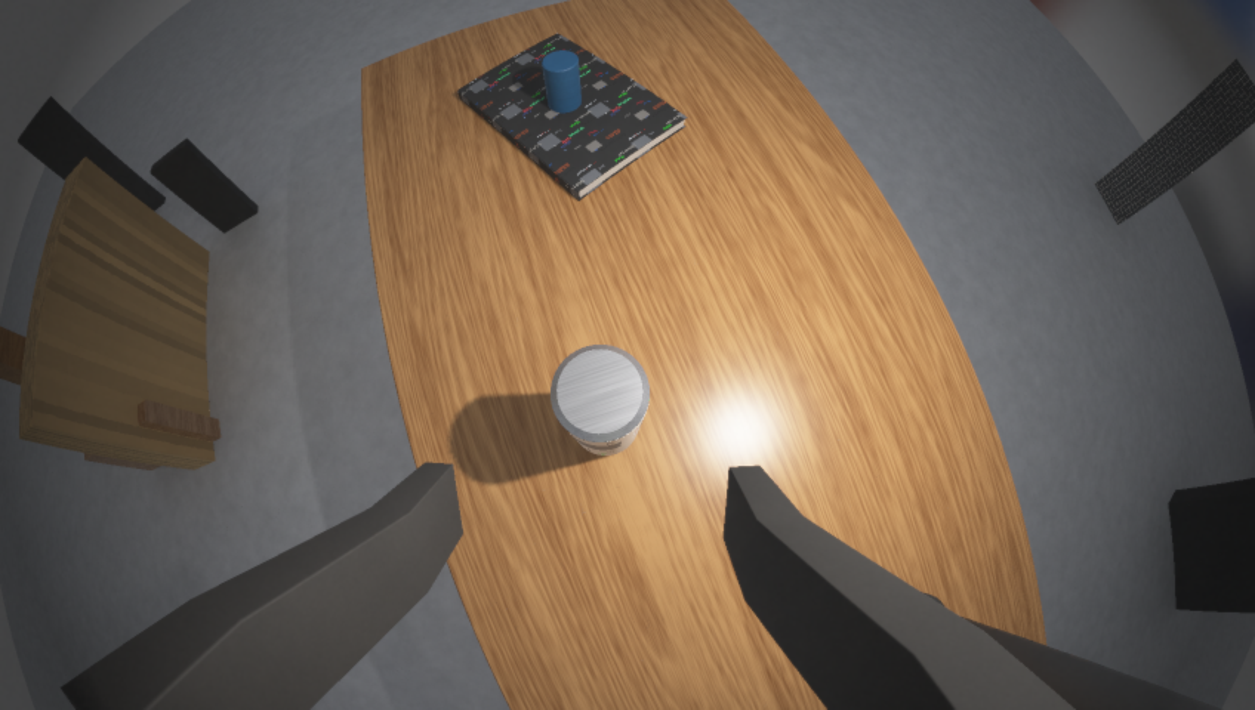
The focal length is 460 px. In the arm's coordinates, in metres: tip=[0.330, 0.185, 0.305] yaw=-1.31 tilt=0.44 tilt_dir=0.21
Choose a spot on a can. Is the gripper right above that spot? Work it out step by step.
Can: pixel (601, 398)
Where the gripper would land: (608, 489)
Offset right in the picture ≈ 0.000 m
Offset up in the picture ≈ 0.049 m
Picture right, in the arm's axes = (cos(yaw), sin(yaw)) = (cos(-1.31), sin(-1.31)) = (0.258, -0.966)
Picture up, in the arm's axes = (-sin(yaw), cos(yaw)) = (0.966, 0.258)
Move = offset right × picture right + offset up × picture up = 0.000 × (0.258, -0.966) + 0.049 × (0.966, 0.258) = (0.047, 0.013) m
Goal = tip + move = (0.330, 0.185) + (0.047, 0.013) = (0.377, 0.198) m
Distance to move = √(0.047² + 0.013²) = 0.049 m
Lined up (within 0.02 m)? 0.049 ≥ 0.02, so no
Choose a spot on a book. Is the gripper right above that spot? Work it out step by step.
Book: pixel (580, 133)
Where the gripper would land: (608, 489)
Offset right in the picture ≈ -0.031 m
Offset up in the picture ≈ 0.337 m
Picture right, in the arm's axes = (cos(yaw), sin(yaw)) = (cos(-1.31), sin(-1.31)) = (0.258, -0.966)
Picture up, in the arm's axes = (-sin(yaw), cos(yaw)) = (0.966, 0.258)
Move = offset right × picture right + offset up × picture up = -0.031 × (0.258, -0.966) + 0.337 × (0.966, 0.258) = (0.318, 0.117) m
Goal = tip + move = (0.330, 0.185) + (0.318, 0.117) = (0.648, 0.302) m
Distance to move = √(0.318² + 0.117²) = 0.339 m
Lined up (within 0.02 m)? 0.339 ≥ 0.02, so no
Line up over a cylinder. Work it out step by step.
Cylinder: pixel (563, 80)
Where the gripper would land: (608, 489)
Offset right in the picture ≈ -0.047 m
Offset up in the picture ≈ 0.368 m
Picture right, in the arm's axes = (cos(yaw), sin(yaw)) = (cos(-1.31), sin(-1.31)) = (0.258, -0.966)
Picture up, in the arm's axes = (-sin(yaw), cos(yaw)) = (0.966, 0.258)
Move = offset right × picture right + offset up × picture up = -0.047 × (0.258, -0.966) + 0.368 × (0.966, 0.258) = (0.343, 0.140) m
Goal = tip + move = (0.330, 0.185) + (0.343, 0.140) = (0.673, 0.325) m
Distance to move = √(0.343² + 0.140²) = 0.370 m
Already lined up (within 0.02 m)? 0.370 ≥ 0.02, so no
